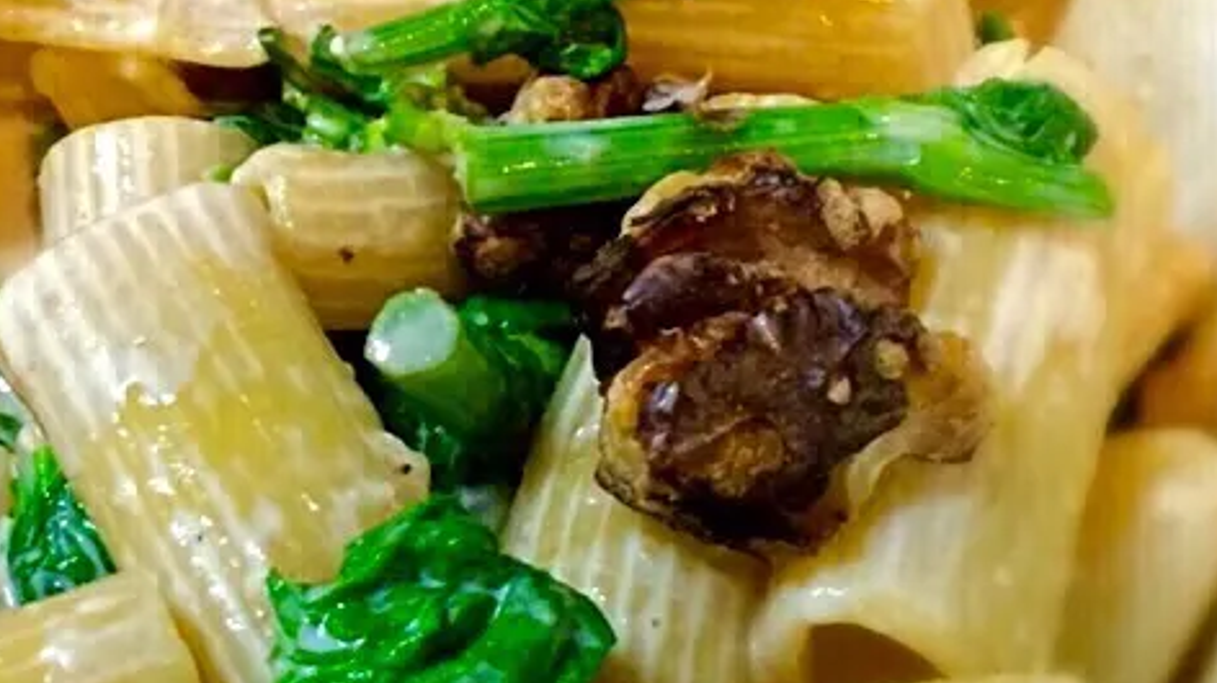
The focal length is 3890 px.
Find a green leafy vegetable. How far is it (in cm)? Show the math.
Location: (818, 143)
Opposite edges: (457, 158), (1091, 143)
Size in pixels = √((1091 − 457)² + (158 − 143)²) = 634 px
True size ≈ 4.3 cm
Depth = focal length × true size / size in pixels = 3890 × 4.3 / 634 = 26.4 cm
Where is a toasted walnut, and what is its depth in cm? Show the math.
Location: (764, 351)
Opposite edges: (697, 176), (831, 532)
Size in pixels = √((831 − 697)² + (532 − 176)²) = 380 px
True size ≈ 2.4 cm
Depth = focal length × true size / size in pixels = 3890 × 2.4 / 380 = 24.6 cm
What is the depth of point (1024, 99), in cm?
26.6
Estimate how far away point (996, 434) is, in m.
0.251
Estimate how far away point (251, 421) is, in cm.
25.4
